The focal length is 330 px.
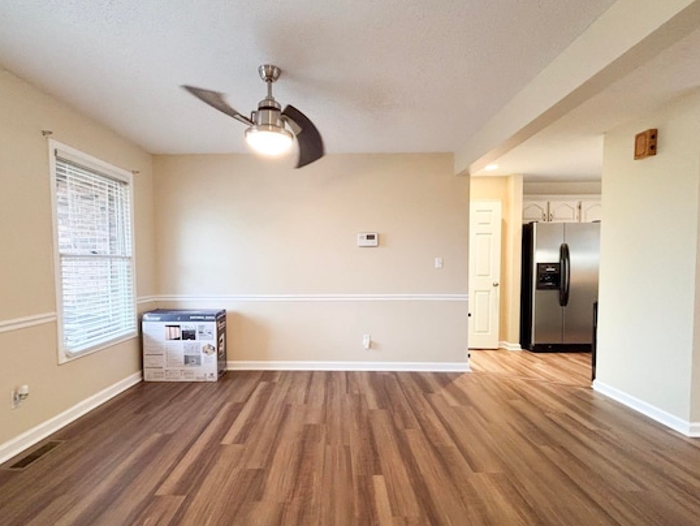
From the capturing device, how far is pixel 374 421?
2.60m

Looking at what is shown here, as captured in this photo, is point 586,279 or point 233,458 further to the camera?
point 586,279

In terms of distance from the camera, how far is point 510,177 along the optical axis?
501 centimetres

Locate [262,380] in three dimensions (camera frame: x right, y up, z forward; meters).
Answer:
(-0.95, -1.26, 3.47)

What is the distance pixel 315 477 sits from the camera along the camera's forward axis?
187 cm

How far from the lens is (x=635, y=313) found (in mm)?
2976

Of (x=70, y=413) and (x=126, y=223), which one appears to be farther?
(x=126, y=223)

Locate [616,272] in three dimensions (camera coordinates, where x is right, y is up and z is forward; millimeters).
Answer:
(2394, -96, 3185)

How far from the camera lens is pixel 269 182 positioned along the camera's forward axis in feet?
12.6

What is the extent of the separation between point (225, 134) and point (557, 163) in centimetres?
394

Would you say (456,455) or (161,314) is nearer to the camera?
(456,455)

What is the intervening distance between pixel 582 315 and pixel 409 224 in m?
2.97

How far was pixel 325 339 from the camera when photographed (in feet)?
12.8

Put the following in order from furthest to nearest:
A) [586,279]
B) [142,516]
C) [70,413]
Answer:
[586,279] → [70,413] → [142,516]

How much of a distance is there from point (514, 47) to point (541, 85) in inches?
15.3

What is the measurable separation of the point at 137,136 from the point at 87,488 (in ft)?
9.82

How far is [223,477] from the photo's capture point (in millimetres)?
1842

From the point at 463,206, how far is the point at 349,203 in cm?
131

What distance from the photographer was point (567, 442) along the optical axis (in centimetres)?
238

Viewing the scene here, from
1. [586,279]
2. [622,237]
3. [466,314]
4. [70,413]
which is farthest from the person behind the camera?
[586,279]

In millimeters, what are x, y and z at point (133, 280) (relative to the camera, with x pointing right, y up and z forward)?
(-2265, -186, 3343)

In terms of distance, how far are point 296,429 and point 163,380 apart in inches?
73.6

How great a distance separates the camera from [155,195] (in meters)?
3.80
